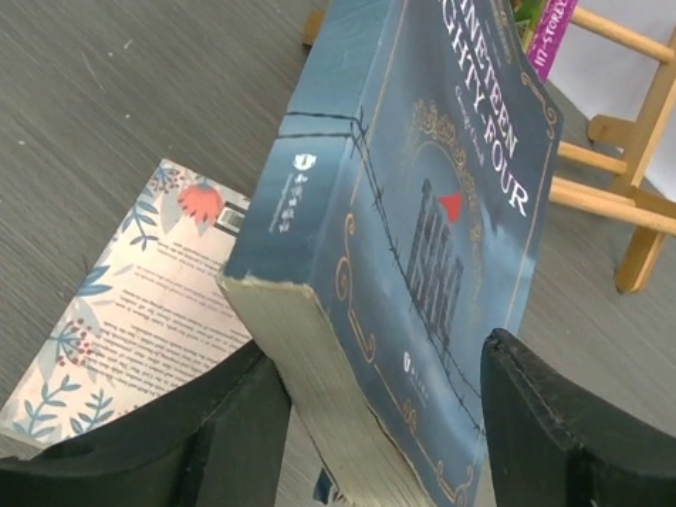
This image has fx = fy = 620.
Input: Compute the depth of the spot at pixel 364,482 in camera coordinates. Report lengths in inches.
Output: 6.1 in
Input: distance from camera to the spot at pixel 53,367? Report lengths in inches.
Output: 14.1 in
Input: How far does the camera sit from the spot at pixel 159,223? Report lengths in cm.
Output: 41.7 cm
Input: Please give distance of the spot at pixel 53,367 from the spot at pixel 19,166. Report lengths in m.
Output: 0.145 m
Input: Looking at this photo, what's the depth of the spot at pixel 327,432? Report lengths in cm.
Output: 13.9 cm
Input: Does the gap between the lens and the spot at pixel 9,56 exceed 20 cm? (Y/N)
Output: Y
